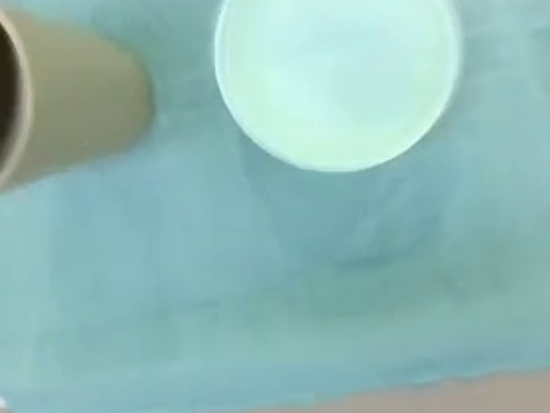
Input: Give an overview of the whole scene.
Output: A blue-green cloth or sheet covers most of the view, with a pale, round, dish-like item at the top. A tan, cup-like object with a dark opening is partly visible at the upper left. A strip of beige surface shows at the bottom right, and the picture is a bit blurry.
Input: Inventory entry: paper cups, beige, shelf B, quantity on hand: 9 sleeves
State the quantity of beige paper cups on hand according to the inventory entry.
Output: The entry lists 9 sleeves of beige paper cups on hand.
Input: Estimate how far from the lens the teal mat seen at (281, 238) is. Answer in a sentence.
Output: From the lens, the teal mat seen at (281, 238) is about 40.3 centimetres away.
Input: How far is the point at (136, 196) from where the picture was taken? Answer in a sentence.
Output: The point at (136, 196) has a depth from the camera of 41.6 centimetres.
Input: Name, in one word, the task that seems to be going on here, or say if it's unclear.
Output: Unclear
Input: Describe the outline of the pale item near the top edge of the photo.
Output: It has a round outline, with its top cut off by the edge of the photo.
